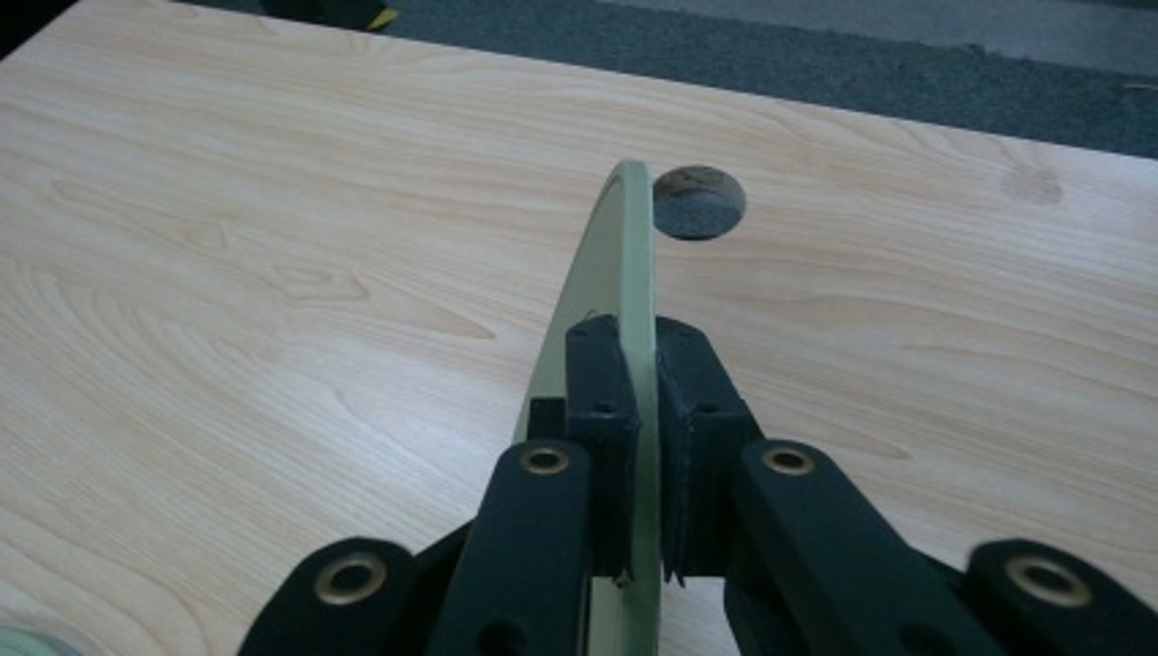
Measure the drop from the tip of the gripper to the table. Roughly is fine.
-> 5 inches
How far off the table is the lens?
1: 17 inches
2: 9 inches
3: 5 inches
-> 2
